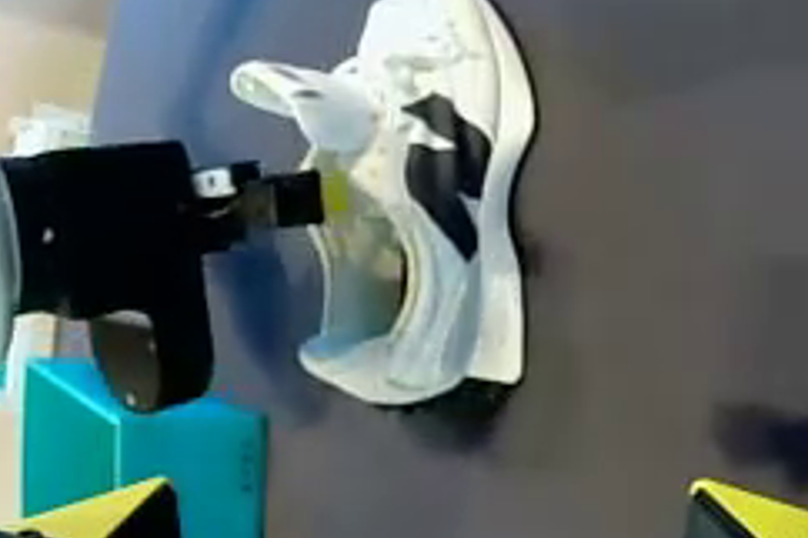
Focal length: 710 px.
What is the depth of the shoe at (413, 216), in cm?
42.1
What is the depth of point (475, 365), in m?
0.407
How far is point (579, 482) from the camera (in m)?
0.373
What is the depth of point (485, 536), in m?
0.411
